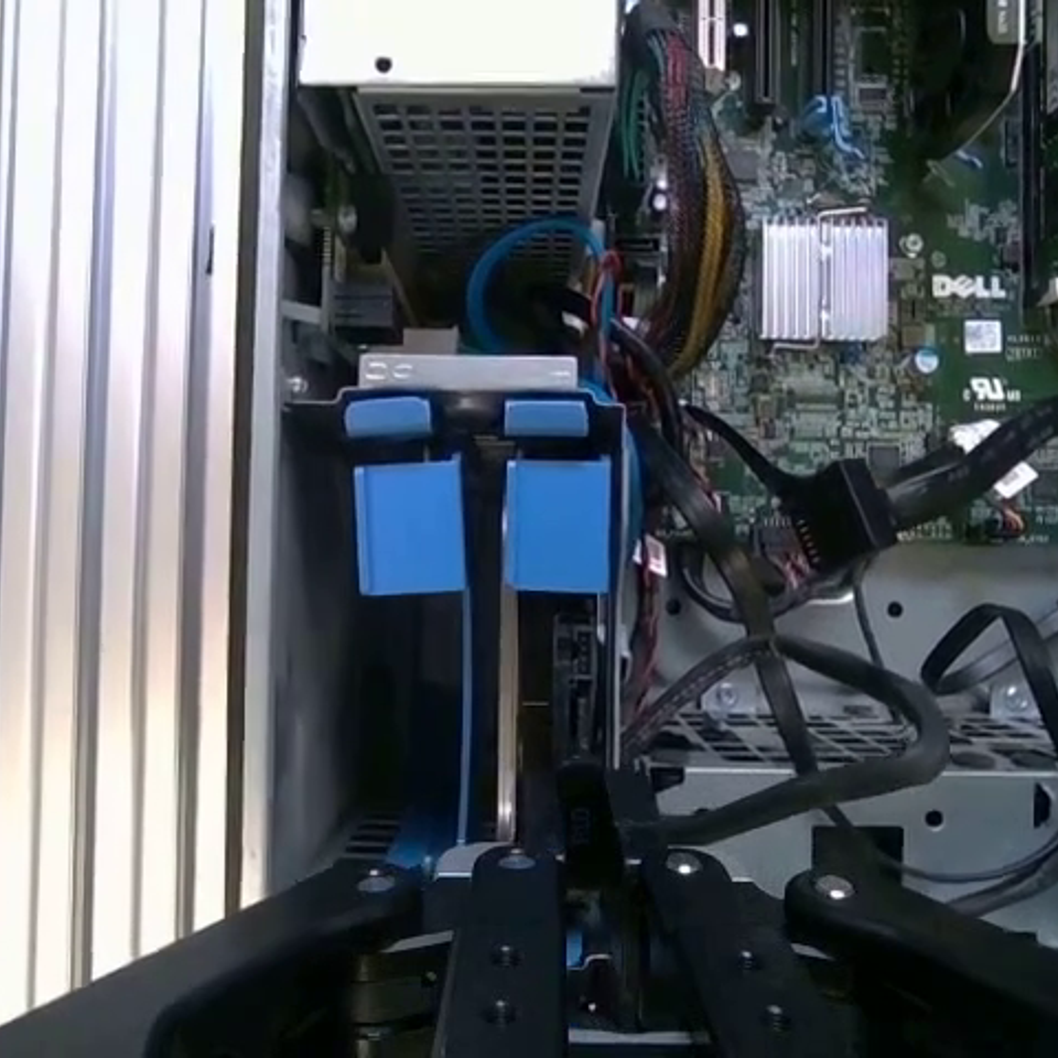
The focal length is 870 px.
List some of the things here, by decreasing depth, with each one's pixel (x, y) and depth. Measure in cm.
black cable: [688, 560], 30.8 cm
black cable: [776, 481], 30.3 cm
silver heatsink: [818, 278], 30.2 cm
blue cable: [825, 117], 29.8 cm
blue cable: [488, 340], 24.0 cm
multicolored wire bundle: [666, 100], 23.6 cm
black cable: [655, 373], 23.3 cm

